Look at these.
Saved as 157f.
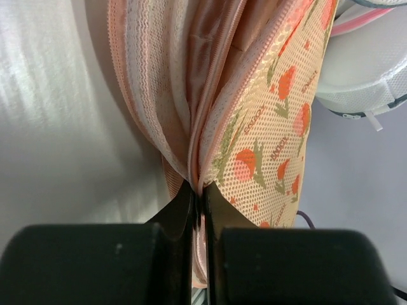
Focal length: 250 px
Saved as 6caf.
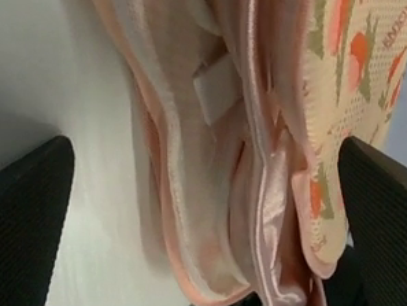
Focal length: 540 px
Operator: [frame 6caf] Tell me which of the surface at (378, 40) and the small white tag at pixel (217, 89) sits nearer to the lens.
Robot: small white tag at pixel (217, 89)
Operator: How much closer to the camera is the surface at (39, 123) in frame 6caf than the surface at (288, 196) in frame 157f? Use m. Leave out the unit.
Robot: 0.095
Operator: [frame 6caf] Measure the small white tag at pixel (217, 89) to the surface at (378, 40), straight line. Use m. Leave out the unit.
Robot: 0.076
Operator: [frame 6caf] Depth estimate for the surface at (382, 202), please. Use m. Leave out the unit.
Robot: 0.116
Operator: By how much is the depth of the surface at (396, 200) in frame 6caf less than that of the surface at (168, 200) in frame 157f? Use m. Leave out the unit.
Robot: 0.045
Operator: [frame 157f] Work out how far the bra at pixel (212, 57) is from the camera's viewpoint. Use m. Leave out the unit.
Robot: 0.119
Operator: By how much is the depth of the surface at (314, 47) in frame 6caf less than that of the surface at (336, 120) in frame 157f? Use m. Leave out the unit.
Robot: 0.376
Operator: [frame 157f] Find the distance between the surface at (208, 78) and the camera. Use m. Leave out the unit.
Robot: 0.121
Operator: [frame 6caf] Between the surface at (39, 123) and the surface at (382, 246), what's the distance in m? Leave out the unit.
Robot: 0.086
